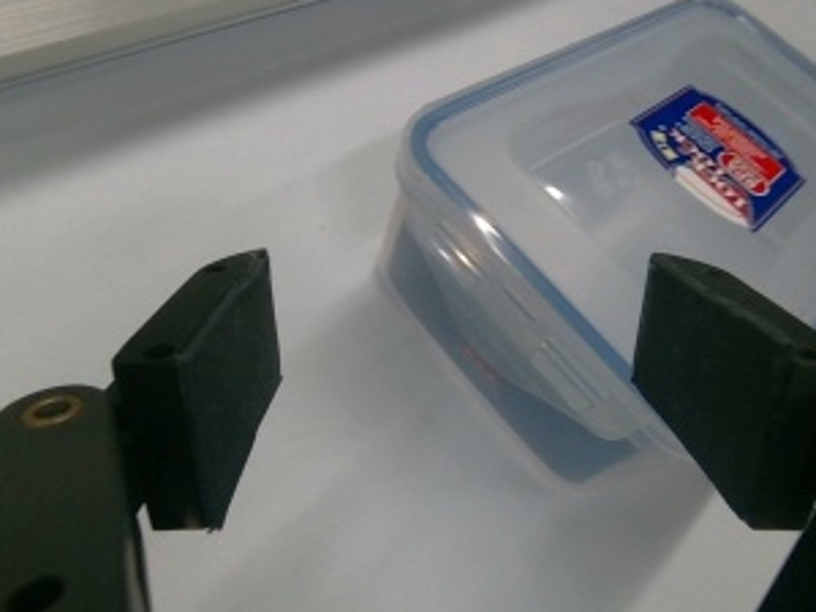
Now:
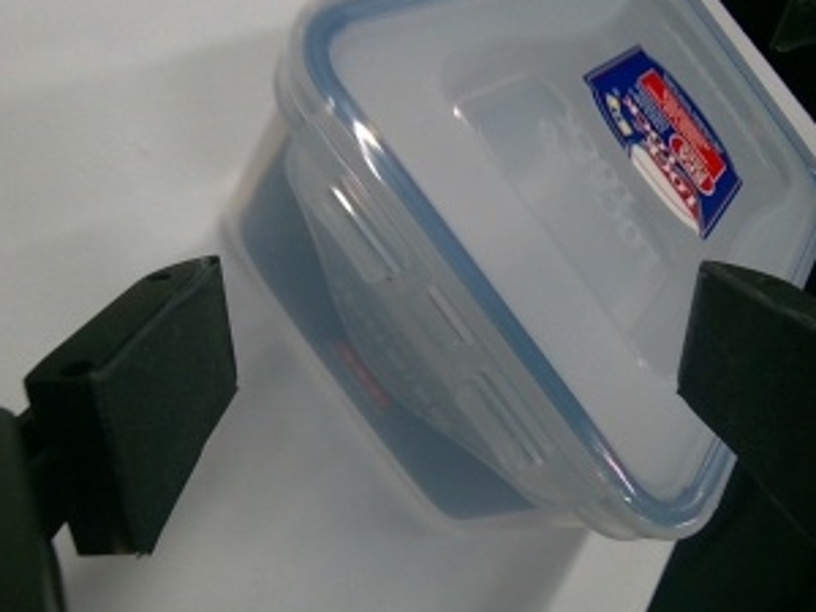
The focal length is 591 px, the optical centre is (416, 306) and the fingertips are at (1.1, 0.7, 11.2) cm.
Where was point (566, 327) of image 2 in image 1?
[616, 307]
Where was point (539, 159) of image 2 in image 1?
[588, 189]
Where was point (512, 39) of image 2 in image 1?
[569, 106]
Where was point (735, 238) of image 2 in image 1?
[795, 227]
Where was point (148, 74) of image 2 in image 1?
[321, 175]
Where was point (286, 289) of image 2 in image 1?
[422, 311]
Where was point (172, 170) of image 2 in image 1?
[341, 236]
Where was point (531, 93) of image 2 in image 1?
[581, 143]
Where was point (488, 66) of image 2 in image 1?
[546, 130]
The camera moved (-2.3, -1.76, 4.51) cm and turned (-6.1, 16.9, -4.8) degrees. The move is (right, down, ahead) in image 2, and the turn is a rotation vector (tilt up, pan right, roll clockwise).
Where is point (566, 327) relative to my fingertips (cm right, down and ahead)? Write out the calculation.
Same point in image 1: (616, 307)
Lens distortion: small
Without the rotation = (616, 307) rotated by (6.1, -16.9, 4.8) degrees = (437, 254)
Parallax in x = 437 - 566 = -129 px
Pixels from centre = 437 - 416 = 21 px
Depth = (focal length * move right - pixels from centre * move ahead) / parallax = (591 * (-2.3) - 21 * 4.51) / (-129) = (-1359.3 - 94.71) / (-129) = -1454.01 / (-129) = 11.3 cm
Right of the camera = (x - centre x) * depth / focal length = (566 - 416) * 11.3 / 591 = 2.9 cm
Down from the camera = (y - centre y) * depth / focal length = (327 - 306) * 11.3 / 591 = 0.4 cm
Offset = (right, down, depth) - fingertips = (2.9, 0.4, 11.3) - (1.1, 0.7, 11.2) = (1.8, -0.3, 0.1) cm
Between the fingers? yes
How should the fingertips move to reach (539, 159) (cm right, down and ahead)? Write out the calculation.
Same point in image 1: (588, 189)
Lens distortion: small
Without the rotation = (588, 189) rotated by (6.1, -16.9, 4.8) degrees = (423, 136)
Parallax in x = 423 - 539 = -116 px
Pixels from centre = 423 - 416 = 7 px
Depth = (focal length * move right - pixels from centre * move ahead) / parallax = (591 * (-2.3) - 7 * 4.51) / (-116) = (-1359.3 - 31.57) / (-116) = -1390.87 / (-116) = 12.0 cm
Right of the camera = (x - centre x) * depth / focal length = (539 - 416) * 12.0 / 591 = 2.5 cm
Down from the camera = (y - centre y) * depth / focal length = (159 - 306) * 12.0 / 591 = -3.0 cm
Offset = (right, down, depth) - fingertips = (2.5, -3.0, 12.0) - (1.1, 0.7, 11.2) = (1.4, -3.7, 0.8) cm
Between the fingers? no
